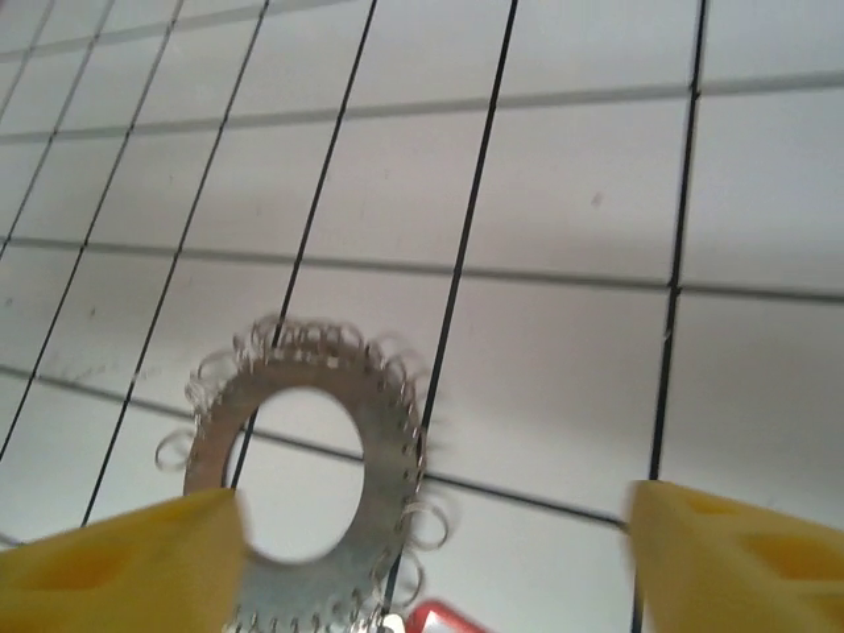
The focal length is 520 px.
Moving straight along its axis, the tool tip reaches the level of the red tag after 7.4 cm.
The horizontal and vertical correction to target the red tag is 0.0 cm to the left and 13.6 cm down.
